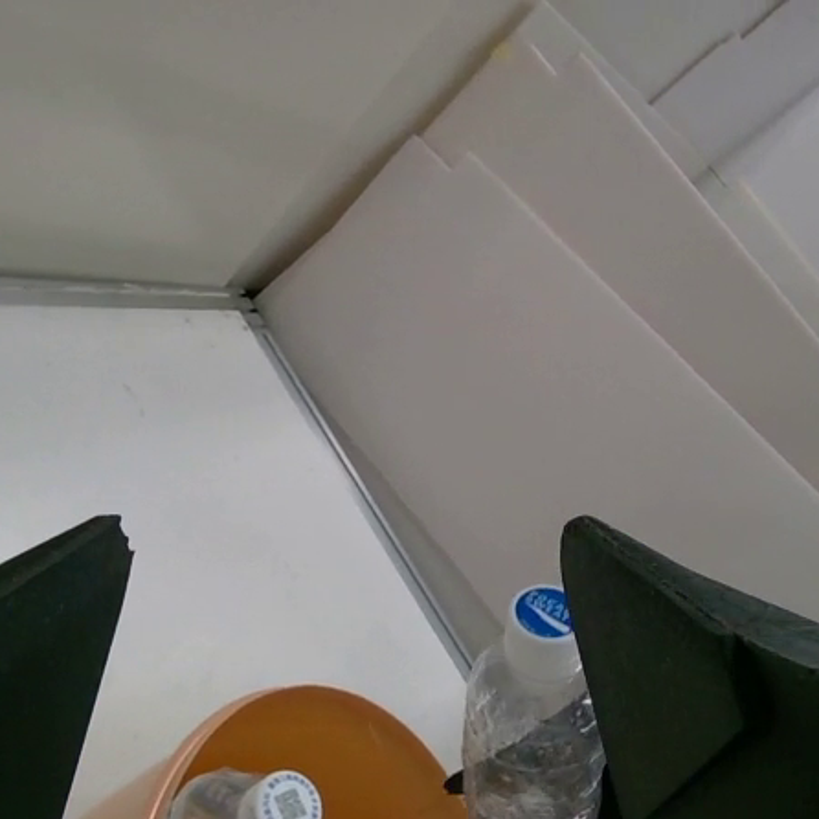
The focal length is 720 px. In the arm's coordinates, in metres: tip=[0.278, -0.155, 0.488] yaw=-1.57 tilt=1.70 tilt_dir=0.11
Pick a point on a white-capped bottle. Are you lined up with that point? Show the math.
White-capped bottle: at (270, 812)
Going straight down, the gripper lands: left of the image
Gap right in the image ≈ 0.089 m
Gap up in the image ≈ 0.014 m
Image right, in the arm's axes = (cos(yaw), sin(yaw)) = (cos(-1.57), sin(-1.57)) = (0.001, -1.000)
Image up, in the arm's axes = (-sin(yaw), cos(yaw)) = (1.000, 0.001)
Move = gap right × image right + gap up × image up = 0.089 × (0.001, -1.000) + 0.014 × (1.000, 0.001) = (0.014, -0.089) m
Target = tip + move = (0.278, -0.155) + (0.014, -0.089) = (0.292, -0.244) m
Distance to move = √(0.014² + (-0.089)²) = 0.090 m
Lined up (within 0.02 m)? 0.090 ≥ 0.02, so no
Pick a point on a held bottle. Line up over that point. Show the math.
Held bottle: at (533, 726)
Going straight down, the gripper lands: left of the image
Gap right in the image ≈ 0.213 m
Gap up in the image ≈ 0.075 m
Image right, in the arm's axes = (cos(yaw), sin(yaw)) = (cos(-1.57), sin(-1.57)) = (0.001, -1.000)
Image up, in the arm's axes = (-sin(yaw), cos(yaw)) = (1.000, 0.001)
Move = gap right × image right + gap up × image up = 0.213 × (0.001, -1.000) + 0.075 × (1.000, 0.001) = (0.075, -0.213) m
Target = tip + move = (0.278, -0.155) + (0.075, -0.213) = (0.353, -0.368) m
Distance to move = √(0.075² + (-0.213)²) = 0.226 m
Lined up before moving (within 0.02 m)? 0.226 ≥ 0.02, so no
